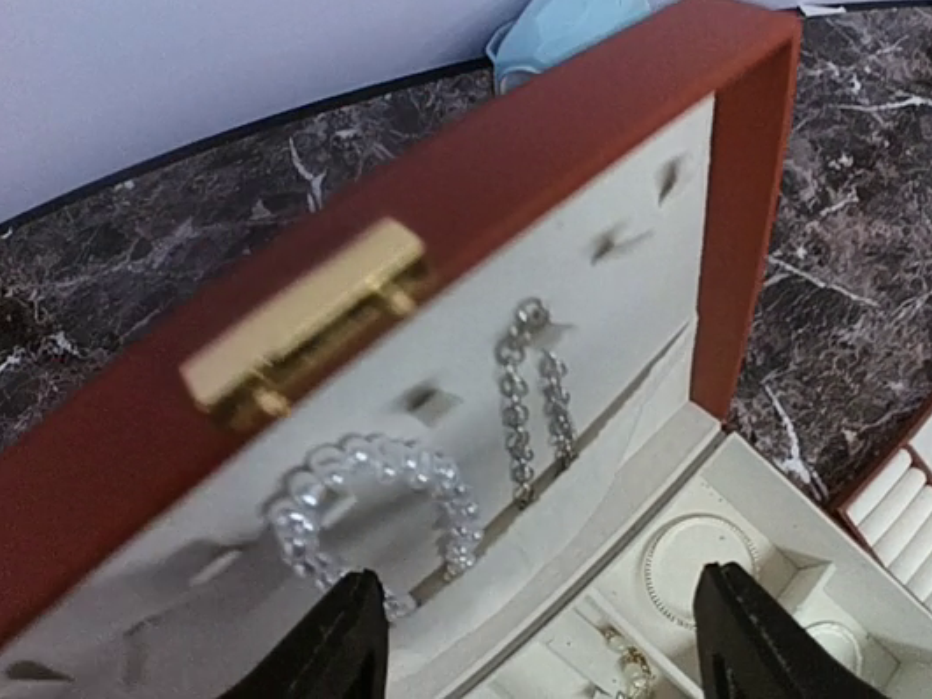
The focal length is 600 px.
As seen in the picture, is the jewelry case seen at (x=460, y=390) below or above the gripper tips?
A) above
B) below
A)
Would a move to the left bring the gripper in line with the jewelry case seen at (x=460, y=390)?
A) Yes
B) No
A)
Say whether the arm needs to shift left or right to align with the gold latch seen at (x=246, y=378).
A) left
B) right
A)
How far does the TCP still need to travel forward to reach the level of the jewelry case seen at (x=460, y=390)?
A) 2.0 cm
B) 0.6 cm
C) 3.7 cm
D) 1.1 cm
C)
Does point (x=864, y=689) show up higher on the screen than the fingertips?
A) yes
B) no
B)
